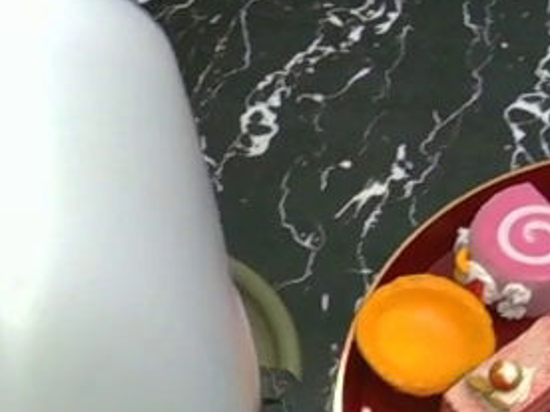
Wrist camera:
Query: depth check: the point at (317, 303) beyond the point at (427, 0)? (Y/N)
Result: N
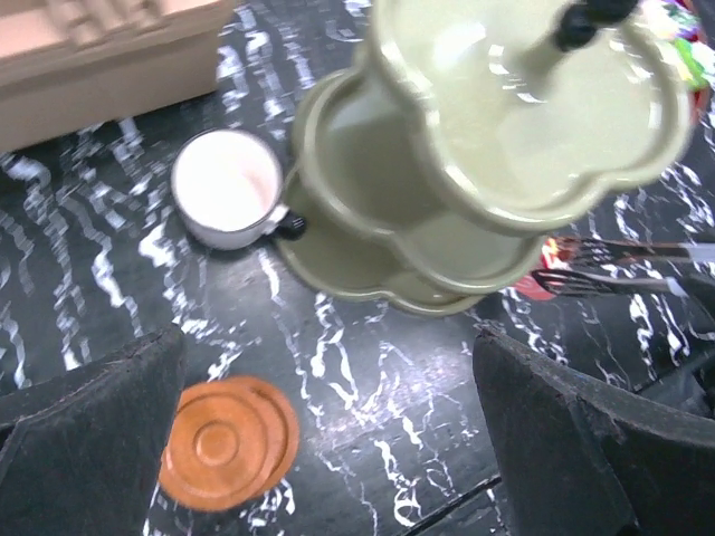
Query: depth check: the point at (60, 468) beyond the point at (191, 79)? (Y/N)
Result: N
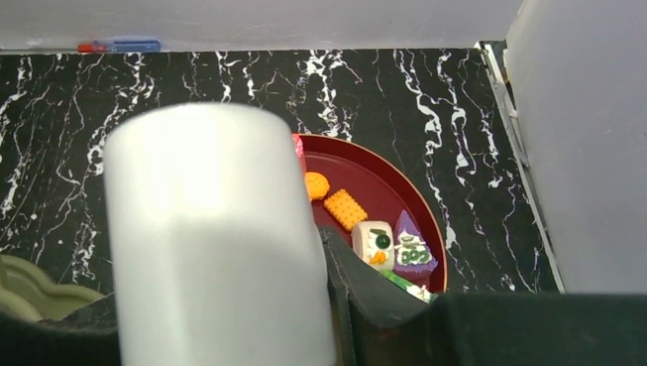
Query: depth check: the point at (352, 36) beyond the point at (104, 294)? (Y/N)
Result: Y
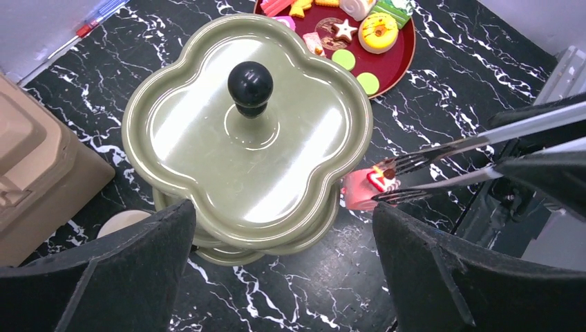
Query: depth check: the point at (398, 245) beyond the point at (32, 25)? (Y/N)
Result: N
